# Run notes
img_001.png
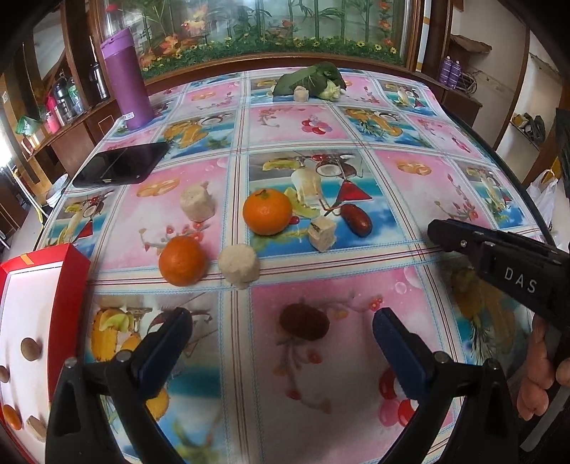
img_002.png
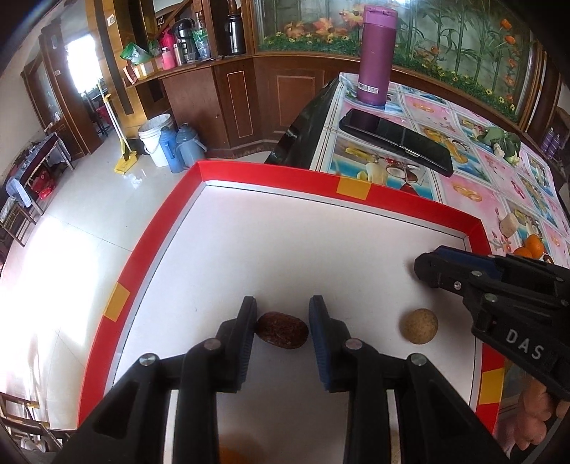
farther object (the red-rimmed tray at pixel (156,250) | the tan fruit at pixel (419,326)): the red-rimmed tray
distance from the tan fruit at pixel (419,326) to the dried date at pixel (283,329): 3.0 inches
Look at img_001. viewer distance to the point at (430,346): 4.4 inches
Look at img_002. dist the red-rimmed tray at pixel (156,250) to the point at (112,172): 91.2 inches
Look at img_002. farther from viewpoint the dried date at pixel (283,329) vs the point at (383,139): the point at (383,139)
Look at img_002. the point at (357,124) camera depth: 10.0 inches
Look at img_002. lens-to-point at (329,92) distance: 13.6 inches
